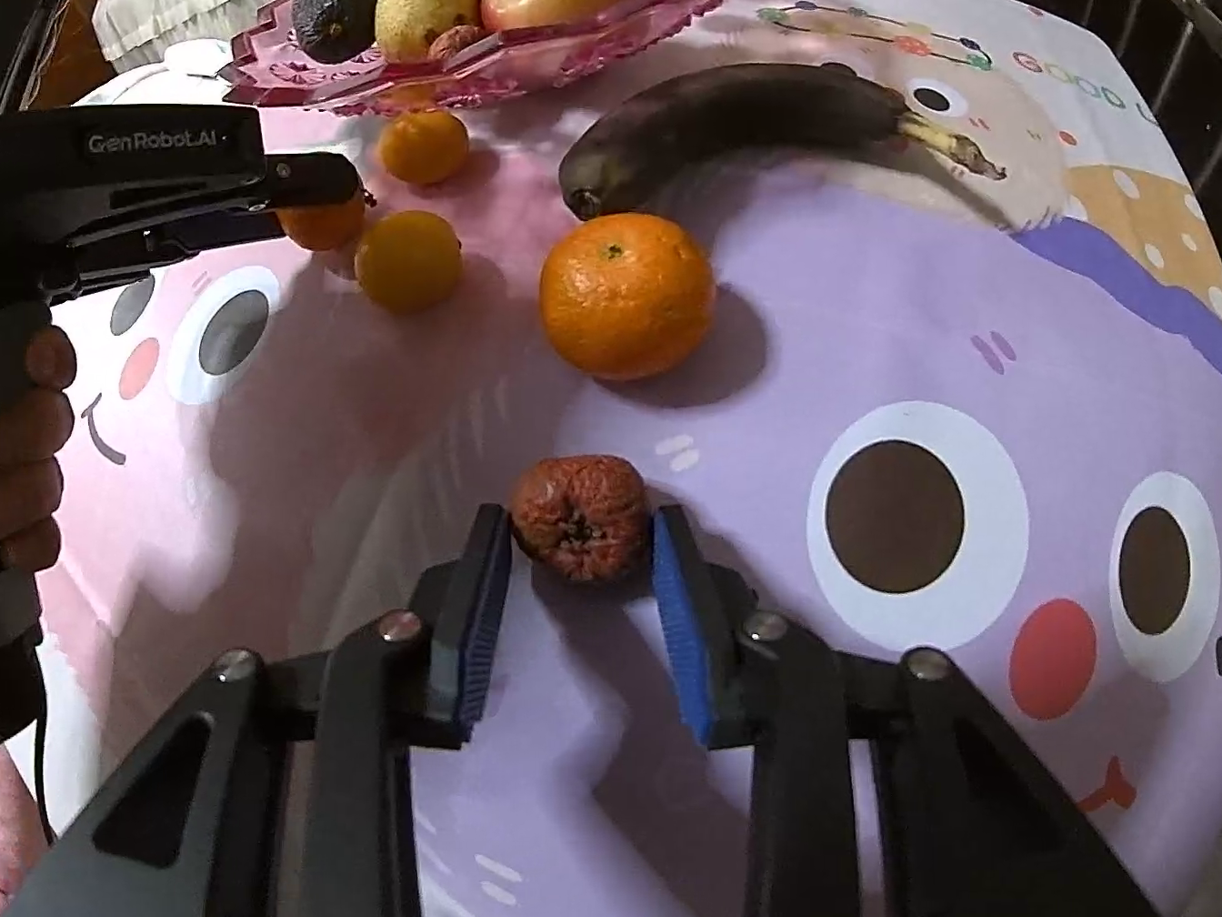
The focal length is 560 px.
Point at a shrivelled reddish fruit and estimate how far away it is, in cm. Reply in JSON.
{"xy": [581, 531], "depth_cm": 11.2}
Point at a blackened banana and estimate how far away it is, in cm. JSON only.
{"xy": [749, 121], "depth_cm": 17.1}
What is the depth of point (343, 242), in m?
0.201
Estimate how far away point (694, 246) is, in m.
0.137
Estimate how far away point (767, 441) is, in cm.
14.0
